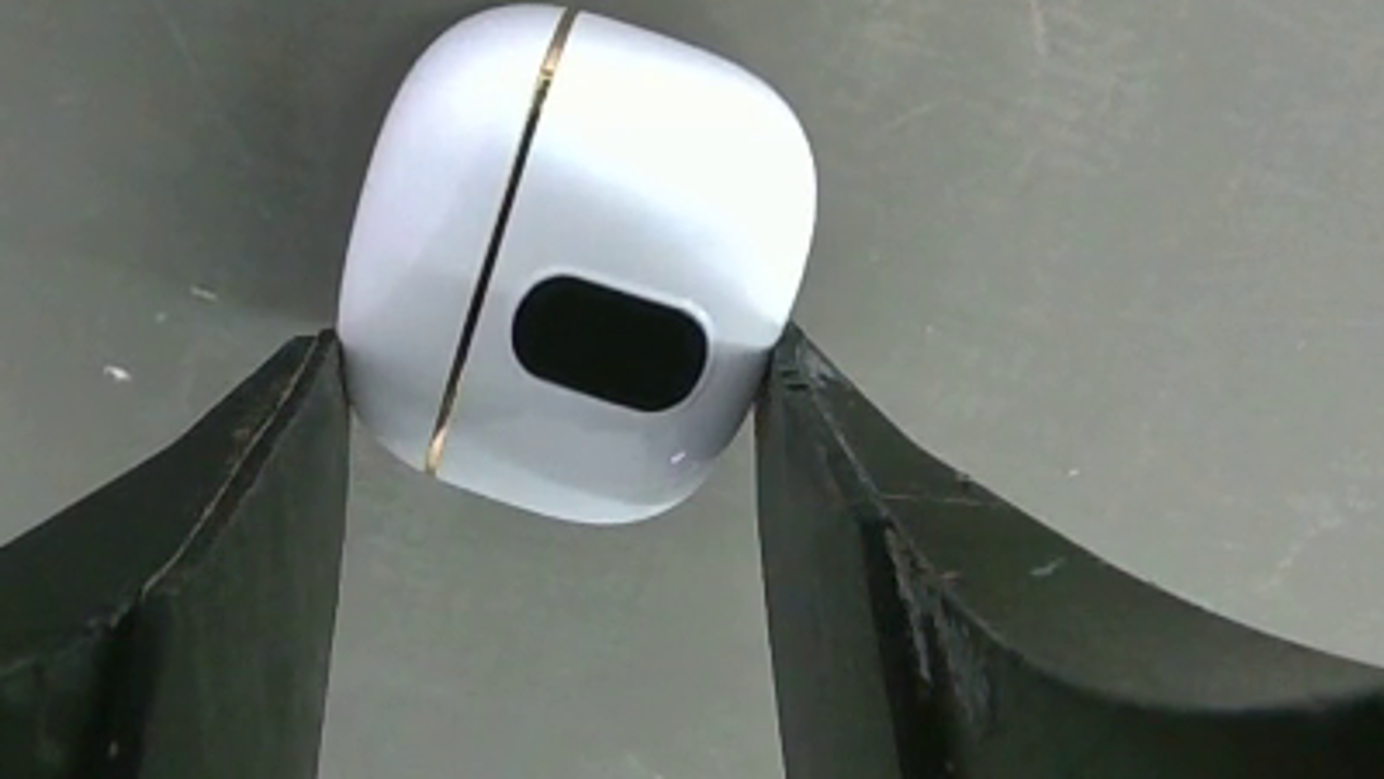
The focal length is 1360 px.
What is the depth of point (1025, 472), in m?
0.166
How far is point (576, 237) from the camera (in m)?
0.129
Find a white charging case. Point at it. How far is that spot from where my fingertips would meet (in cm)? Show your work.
Where the fingertips would meet: pixel (552, 374), depth ~ 14.9 cm
White charging case: pixel (589, 195), depth ~ 12.9 cm
Ahead = object depth - fingertip depth = 12.9 - 14.9 = -2.0 cm
Right of the fingertips ~ 0.3 cm
Down from the fingertips ~ -2.0 cm
Distance = sqrt(ahead**2 + right**2 + down**2) = sqrt((-2.0)**2 + 0.3**2 + (-2.0)**2) = 2.8 cm
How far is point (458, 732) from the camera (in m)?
0.183
